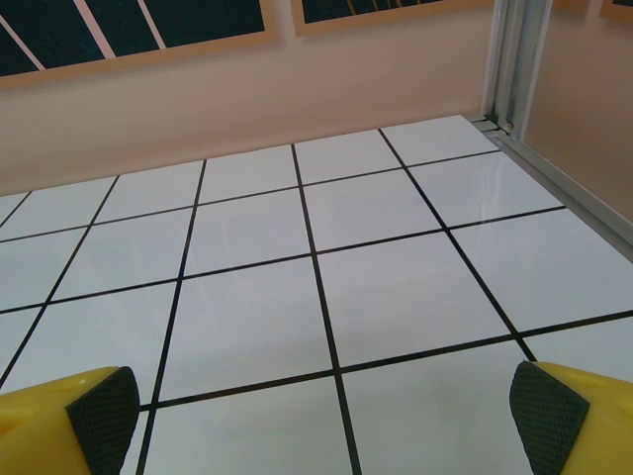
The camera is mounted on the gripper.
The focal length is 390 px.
Measured from the camera, pixel <604, 336> is 8.1 in away.
The distance from the camera to pixel <526, 436> is 3.4 in.
The segment joining pixel <526, 436> and pixel <604, 336> has a length of 6.3 in.
The photo places pixel <556, 359> at a depth of 7.9 in.
Between pixel <623, 108> and pixel <475, 402>, the one closer to the camera is pixel <475, 402>.
From where the picture was taken, pixel <187, 448> is about 7.4 in away.
From pixel <475, 402> to pixel <623, 108> it is 10.9 in.
